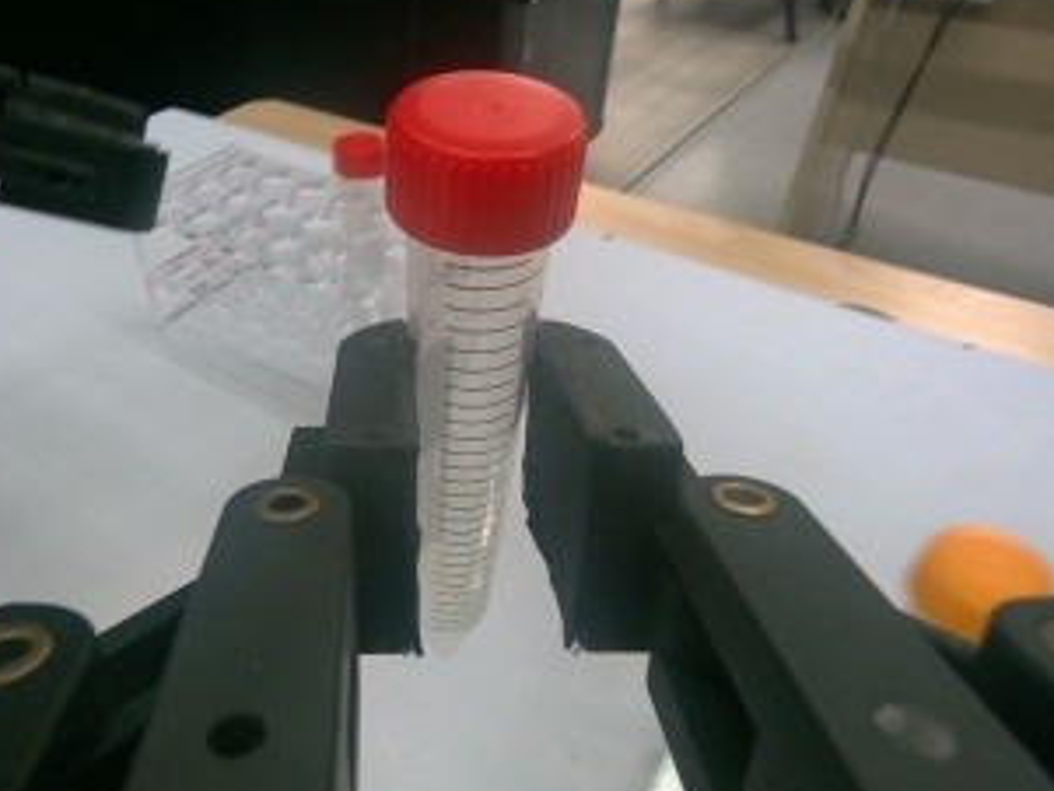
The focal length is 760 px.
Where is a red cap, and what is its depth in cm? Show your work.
Position in the image: (484, 127)
Edge pixels: (386, 162), (583, 162)
Size in pixels = 583 − 386 = 197 px
Actual size ≈ 1.8 cm
Depth = focal length × actual size / size in pixels = 760 × 1.8 / 197 = 6.9 cm
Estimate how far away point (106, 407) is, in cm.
36.2
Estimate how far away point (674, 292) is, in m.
0.430
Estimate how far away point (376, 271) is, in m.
0.309
